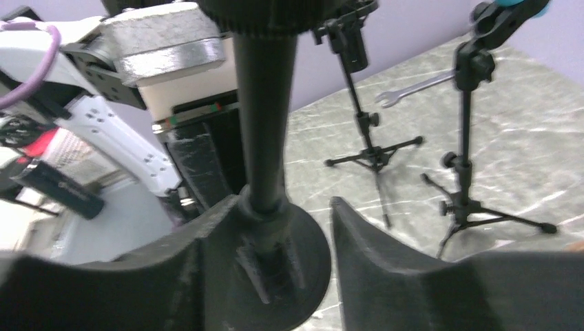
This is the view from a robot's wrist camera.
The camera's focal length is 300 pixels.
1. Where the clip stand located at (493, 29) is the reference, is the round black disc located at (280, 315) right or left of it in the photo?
Left
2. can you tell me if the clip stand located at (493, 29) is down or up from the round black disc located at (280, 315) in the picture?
Up
